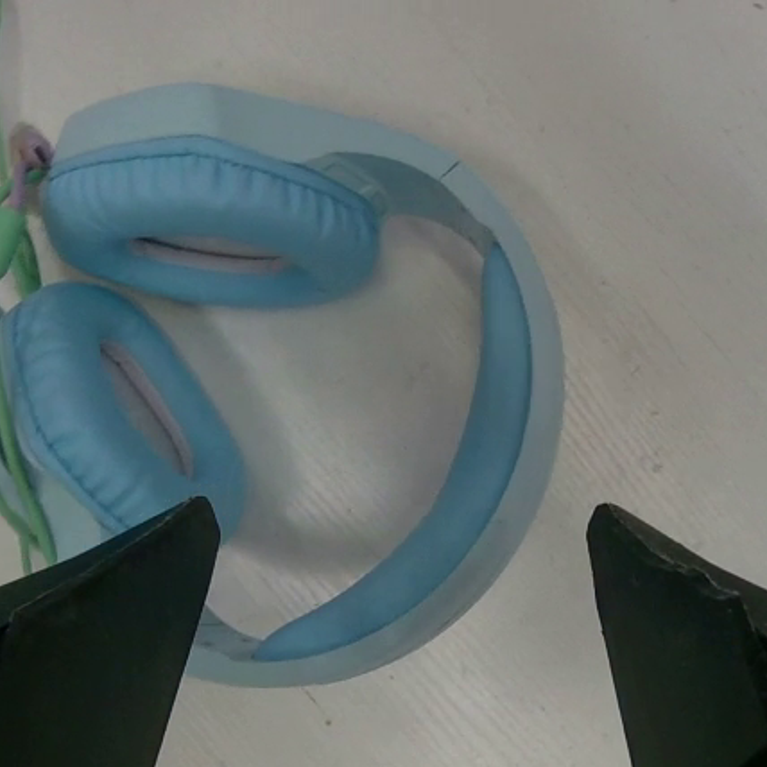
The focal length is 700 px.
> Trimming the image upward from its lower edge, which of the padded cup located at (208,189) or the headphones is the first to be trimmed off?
The headphones
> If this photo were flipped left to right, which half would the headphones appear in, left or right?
Right
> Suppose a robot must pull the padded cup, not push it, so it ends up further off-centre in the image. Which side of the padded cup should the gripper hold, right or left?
Left
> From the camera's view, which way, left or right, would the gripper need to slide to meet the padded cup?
Left
